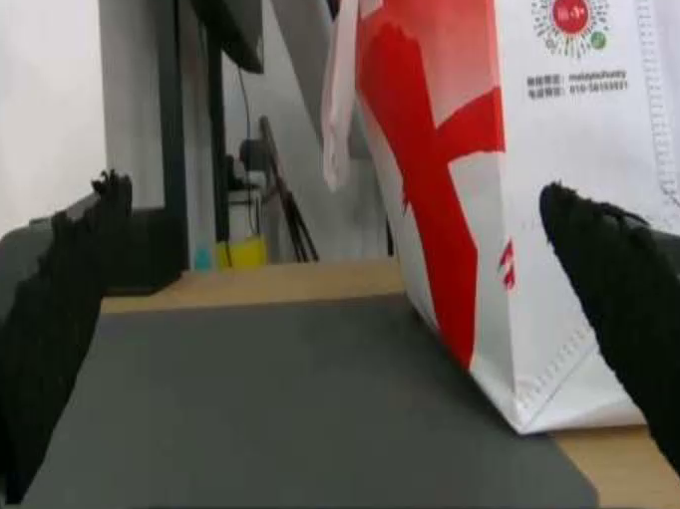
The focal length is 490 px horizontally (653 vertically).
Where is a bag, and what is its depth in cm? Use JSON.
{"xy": [497, 45], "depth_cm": 29.5}
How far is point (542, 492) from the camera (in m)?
0.24
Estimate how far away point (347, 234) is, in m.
3.04
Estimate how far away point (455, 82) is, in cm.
31.0
